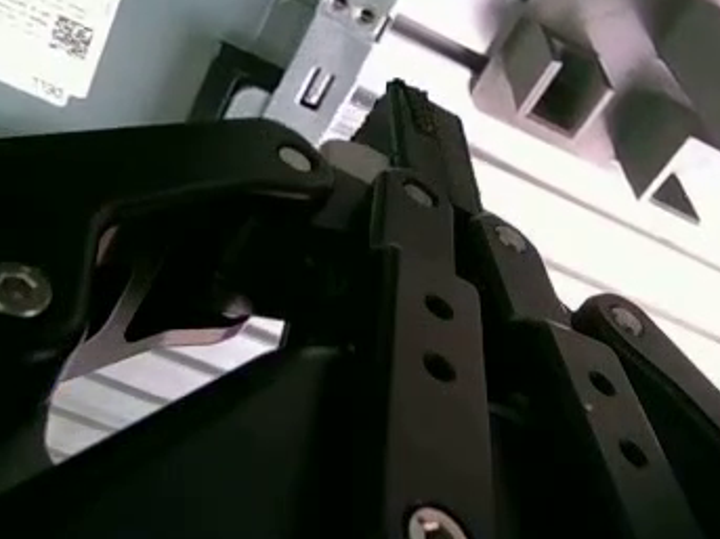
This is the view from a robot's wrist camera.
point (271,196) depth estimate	110 mm
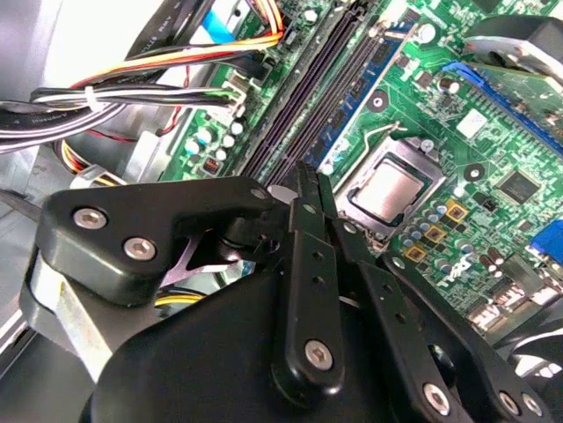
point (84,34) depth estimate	190 mm
